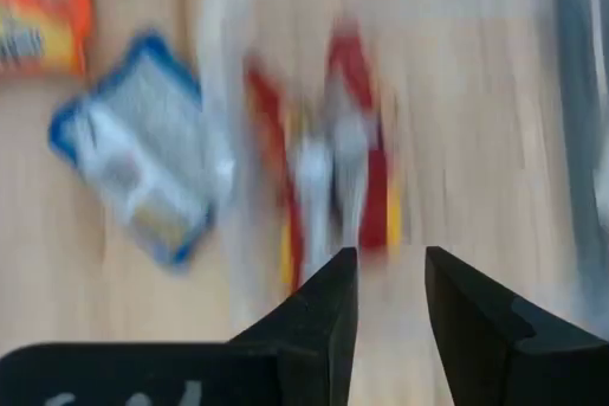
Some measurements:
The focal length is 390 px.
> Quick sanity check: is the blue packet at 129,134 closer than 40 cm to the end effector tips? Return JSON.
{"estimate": true}
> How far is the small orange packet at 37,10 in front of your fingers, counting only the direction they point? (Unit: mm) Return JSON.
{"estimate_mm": 211}
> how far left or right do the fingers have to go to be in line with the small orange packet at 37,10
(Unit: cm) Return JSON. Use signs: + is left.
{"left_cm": 25}
